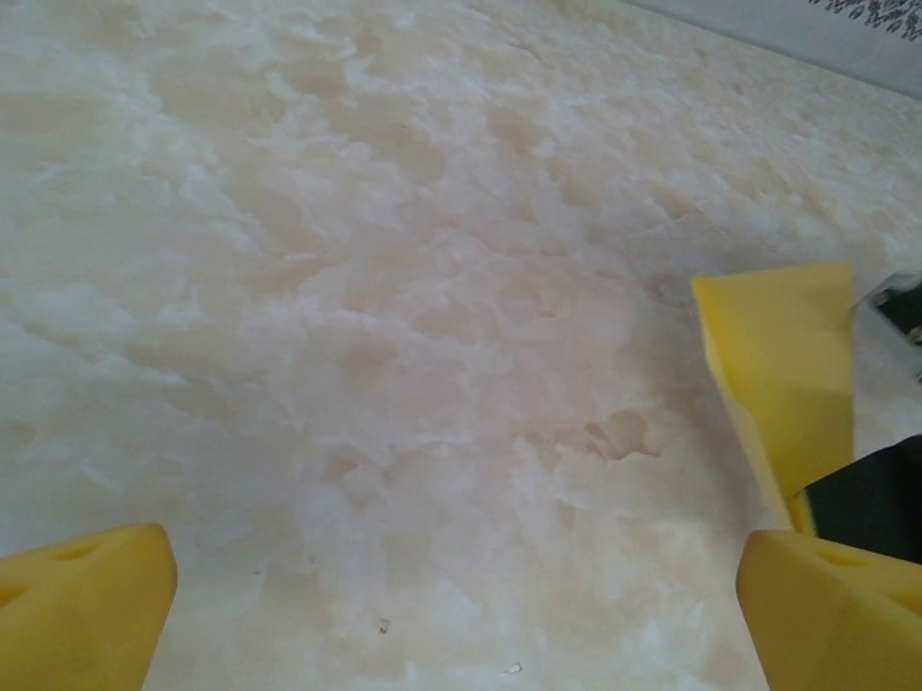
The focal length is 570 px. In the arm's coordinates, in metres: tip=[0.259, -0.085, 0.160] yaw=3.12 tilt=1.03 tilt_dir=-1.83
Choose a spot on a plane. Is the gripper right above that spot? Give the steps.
Plane: at (778, 376)
Going straight down, the gripper lands at: (316, 624)
Gap right in the image ≈ 0.192 m
Gap up in the image ≈ 0.106 m
Image right, in the arm's axes = (cos(yaw), sin(yaw)) = (cos(3.12), sin(3.12)) = (-1.000, 0.022)
Image up, in the arm's axes = (-sin(yaw), cos(yaw)) = (-0.022, -1.000)
Move = gap right × image right + gap up × image up = 0.192 × (-1.000, 0.022) + 0.106 × (-0.022, -1.000) = (-0.194, -0.102) m
Target = tip + move = (0.259, -0.085) + (-0.194, -0.102) = (0.065, -0.187) m
Length of the move = √((-0.194)² + (-0.102)²) = 0.219 m
Lined up (within 0.02 m)? 0.219 ≥ 0.02, so no
